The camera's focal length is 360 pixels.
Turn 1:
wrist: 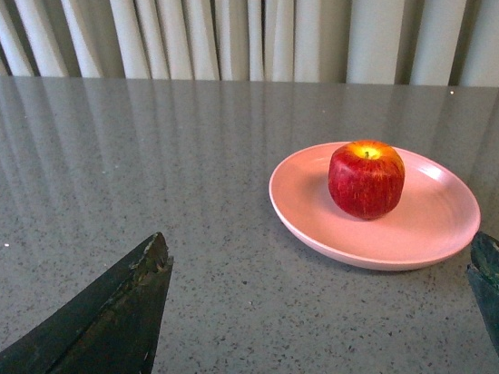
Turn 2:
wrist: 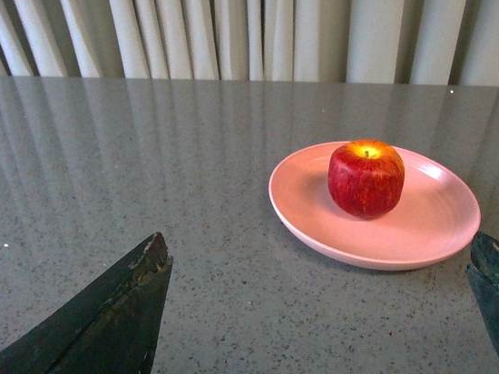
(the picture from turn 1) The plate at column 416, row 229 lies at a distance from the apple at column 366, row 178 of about 7.5 centimetres.
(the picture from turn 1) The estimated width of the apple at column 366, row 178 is 6.6 centimetres.
